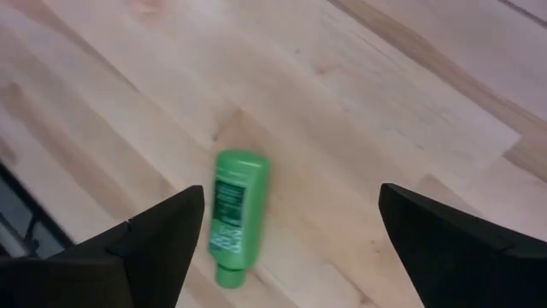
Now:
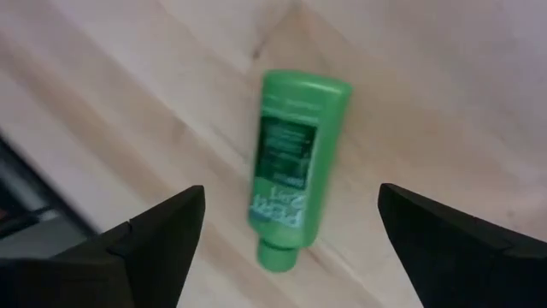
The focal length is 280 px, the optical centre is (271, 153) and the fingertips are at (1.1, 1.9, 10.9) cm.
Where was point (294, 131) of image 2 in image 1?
[232, 190]
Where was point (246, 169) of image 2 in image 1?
[207, 213]
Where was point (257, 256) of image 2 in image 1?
[215, 276]
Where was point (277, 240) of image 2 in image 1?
[227, 263]
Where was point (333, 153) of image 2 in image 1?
[264, 206]
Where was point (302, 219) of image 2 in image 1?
[241, 247]
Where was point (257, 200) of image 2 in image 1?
[213, 235]
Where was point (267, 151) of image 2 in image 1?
[218, 202]
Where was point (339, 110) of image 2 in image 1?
[261, 178]
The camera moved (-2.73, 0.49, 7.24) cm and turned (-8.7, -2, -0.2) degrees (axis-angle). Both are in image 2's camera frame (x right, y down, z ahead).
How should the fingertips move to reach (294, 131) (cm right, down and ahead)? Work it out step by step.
Match in image 1: (232, 190)
Lens distortion: small
Without the rotation = (232, 190) rotated by (8.7, 2, 0.2) degrees = (242, 147)
Parallax in x = 242 - 294 = -52 px
Pixels from centre = 242 - 271 = -29 px
Depth = (focal length * move right - pixels from centre * move ahead) / parallax = (280 * (-2.73) - (-29) * 7.24) / (-52) = (-764.4 - (-209.96)) / (-52) = -554.44 / (-52) = 10.7 cm
Right of the camera = (x - centre x) * depth / focal length = (294 - 271) * 10.7 / 280 = 0.9 cm
Down from the camera = (y - centre y) * depth / focal length = (131 - 153) * 10.7 / 280 = -0.8 cm
From the fingertips = (right, down, depth) - fingertips = (0.9, -0.8, 10.7) - (1.1, 1.9, 10.9) = (-0.2, -2.7, -0.2) cm
Is that point where the fingertips would close? no
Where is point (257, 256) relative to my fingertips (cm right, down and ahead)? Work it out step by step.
Match in image 1: (215, 276)
Lens distortion: small
Without the rotation = (215, 276) rotated by (8.7, 2, 0.2) degrees = (227, 227)
Parallax in x = 227 - 257 = -30 px
Pixels from centre = 227 - 271 = -44 px
Depth = (focal length * move right - pixels from centre * move ahead) / parallax = (280 * (-2.73) - (-44) * 7.24) / (-30) = (-764.4 - (-318.56)) / (-30) = -445.84 / (-30) = 14.9 cm
Right of the camera = (x - centre x) * depth / focal length = (257 - 271) * 14.9 / 280 = -0.7 cm
Down from the camera = (y - centre y) * depth / focal length = (256 - 153) * 14.9 / 280 = 5.5 cm
From the fingertips = (right, down, depth) - fingertips = (-0.7, 5.5, 14.9) - (1.1, 1.9, 10.9) = (-1.8, 3.6, 4.0) cm
Is that point where the fingertips would close? no
